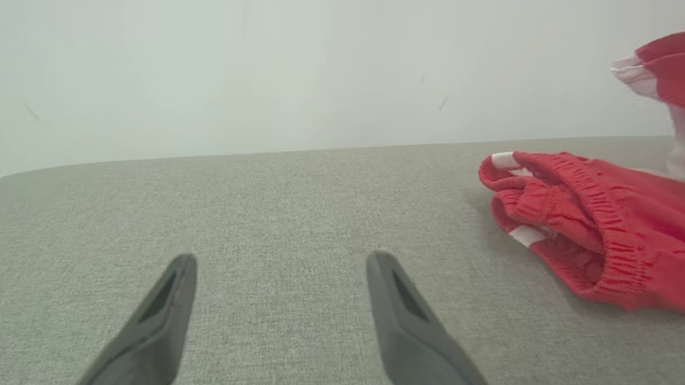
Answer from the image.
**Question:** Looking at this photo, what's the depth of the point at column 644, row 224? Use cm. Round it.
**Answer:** Approx. 24 cm.

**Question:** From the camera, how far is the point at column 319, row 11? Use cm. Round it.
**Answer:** Approx. 58 cm.

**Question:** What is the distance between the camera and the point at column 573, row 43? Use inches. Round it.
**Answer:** Approx. 26 in.

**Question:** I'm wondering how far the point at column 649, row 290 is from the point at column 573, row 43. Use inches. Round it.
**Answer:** Approx. 20 in.

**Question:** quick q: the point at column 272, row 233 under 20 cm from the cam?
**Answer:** No.

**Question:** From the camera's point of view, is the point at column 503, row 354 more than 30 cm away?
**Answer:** No.

